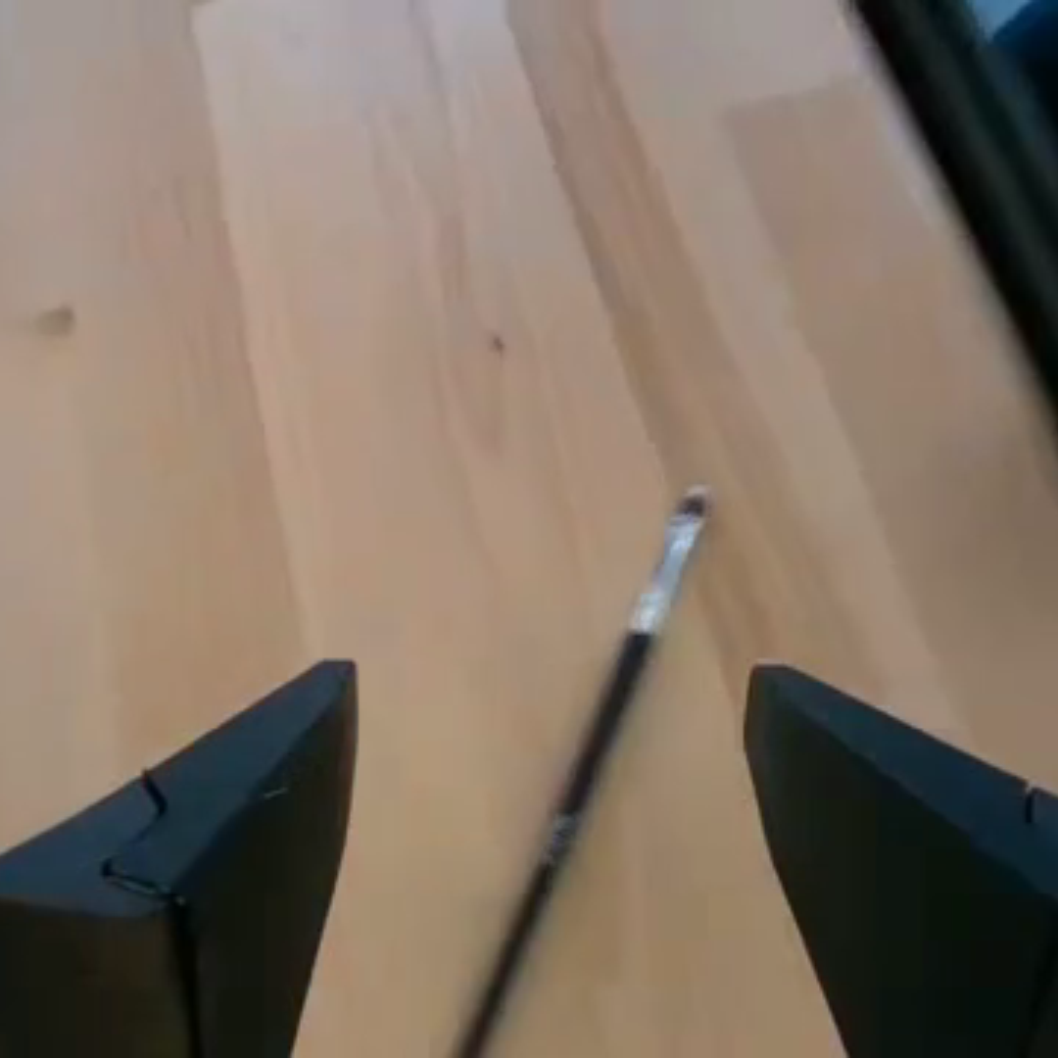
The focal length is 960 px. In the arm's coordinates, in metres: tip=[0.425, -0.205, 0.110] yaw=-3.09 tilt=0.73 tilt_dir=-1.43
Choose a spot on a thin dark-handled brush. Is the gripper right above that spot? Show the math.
Thin dark-handled brush: pixel (606, 706)
Where the gripper would land: (549, 805)
Error right in the picture ≈ 0.013 m
Error up in the picture ≈ 0.021 m
Picture right, in the arm's axes = (cos(yaw), sin(yaw)) = (cos(-3.09), sin(-3.09)) = (-0.999, -0.052)
Picture up, in the arm's axes = (-sin(yaw), cos(yaw)) = (0.052, -0.999)
Move = error right × picture right + error up × picture up = 0.013 × (-0.999, -0.052) + 0.021 × (0.052, -0.999) = (-0.012, -0.022) m
New position = tip + move = (0.425, -0.205) + (-0.012, -0.022) = (0.413, -0.227) m
Length of the move = √((-0.012)² + (-0.022)²) = 0.025 m
Lined up (within 0.02 m)? 0.025 ≥ 0.02, so no
